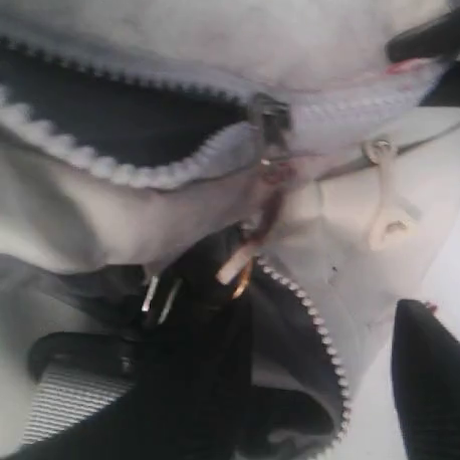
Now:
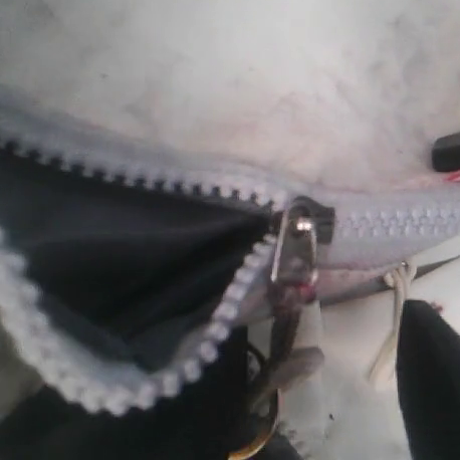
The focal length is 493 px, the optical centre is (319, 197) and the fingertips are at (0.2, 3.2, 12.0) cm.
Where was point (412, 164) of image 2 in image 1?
[371, 58]
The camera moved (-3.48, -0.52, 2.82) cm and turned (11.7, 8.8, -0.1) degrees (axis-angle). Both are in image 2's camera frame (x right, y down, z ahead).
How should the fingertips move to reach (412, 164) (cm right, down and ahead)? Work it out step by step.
Same point in image 1: (371, 58)
Lens distortion: small
With the camera's turn undone = (371, 58) rotated by (-11.7, -8.8, 0.1) degrees = (294, 163)
Disparity in x = 294 - 412 = -118 px
Pixels from centre = 294 - 319 = -25 px
Depth = (focal length * move right - pixels from centre * move ahead) / disparity = (493 * (-3.48) - (-25) * 2.82) / (-118) = (-1715.64 - (-70.5)) / (-118) = -1645.14 / (-118) = 13.9 cm
Right of the camera = (x - centre x) * depth / focal length = (412 - 319) * 13.9 / 493 = 2.6 cm
Down from the camera = (y - centre y) * depth / focal length = (164 - 197) * 13.9 / 493 = -0.9 cm
Offset = (right, down, depth) - fingertips = (2.6, -0.9, 13.9) - (0.2, 3.2, 12.0) = (2.4, -4.1, 1.9) cm
Would the fingertips close on that exact spot? no
